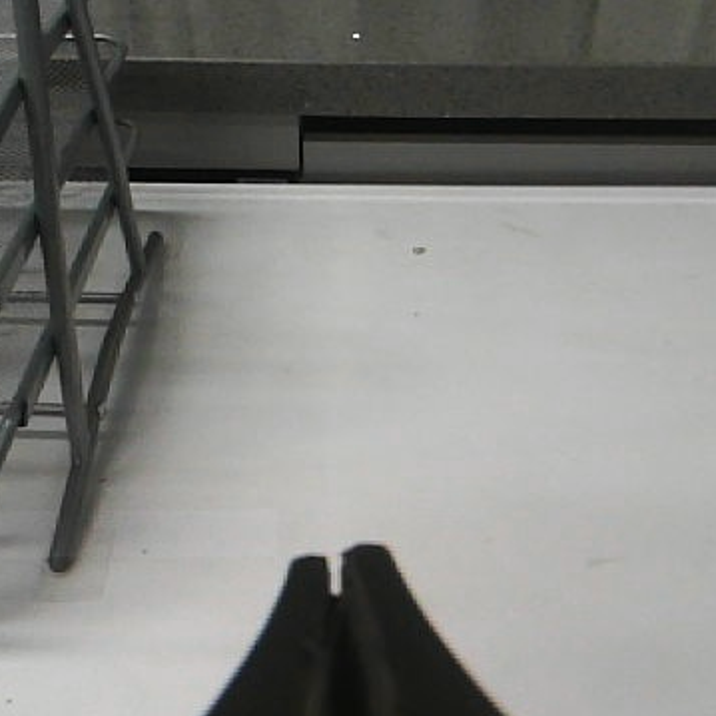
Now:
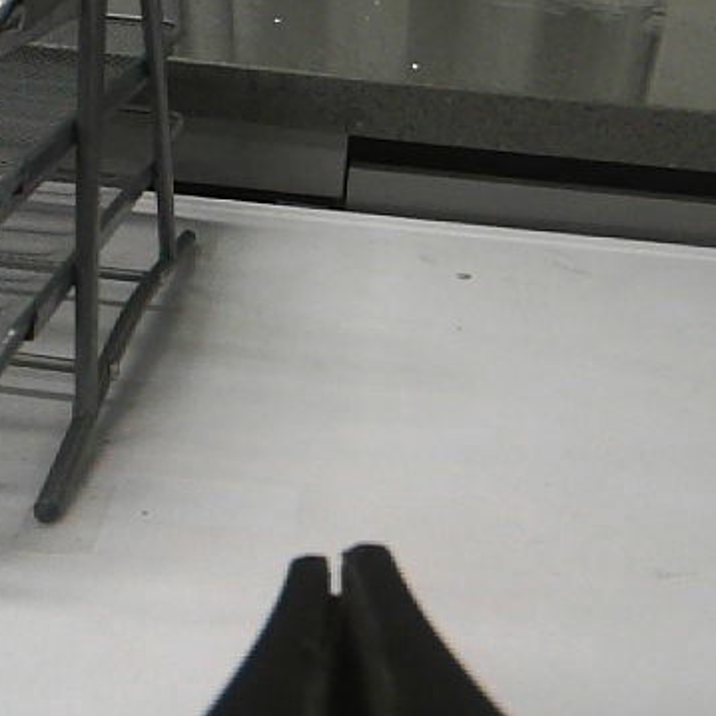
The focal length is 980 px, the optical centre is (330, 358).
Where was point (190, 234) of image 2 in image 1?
[157, 235]
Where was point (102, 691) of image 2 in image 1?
out of view
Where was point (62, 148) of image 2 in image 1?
[27, 248]
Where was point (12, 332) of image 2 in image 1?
[8, 422]
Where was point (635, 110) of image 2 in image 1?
[573, 69]
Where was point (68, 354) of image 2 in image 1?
[58, 400]
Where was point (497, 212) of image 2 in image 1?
[448, 172]
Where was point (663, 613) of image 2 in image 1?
[595, 600]
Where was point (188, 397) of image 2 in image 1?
[172, 422]
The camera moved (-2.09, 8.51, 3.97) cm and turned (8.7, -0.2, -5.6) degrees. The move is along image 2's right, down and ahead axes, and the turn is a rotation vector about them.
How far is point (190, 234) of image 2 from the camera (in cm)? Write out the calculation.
Same point in image 1: (157, 235)
Lens distortion: small
With the camera's turn undone = (157, 235) rotated by (-8.7, 0.2, 5.6) degrees = (167, 368)
Parallax in y = 368 − 234 = 134 px
Pixels from centre = 368 − 358 = 10 px
Depth = (focal length × move down − pixels from centre × move ahead) / parallax = (980 × 8.51 − 10 × 3.97) / 134 = (8339.8 − 39.7) / 134 = 8300.1 / 134 = 61.9 cm
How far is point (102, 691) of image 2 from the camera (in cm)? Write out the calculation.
Same point in image 1: out of view, so can't triangulate
Depth by eye ≈ 31.7 cm
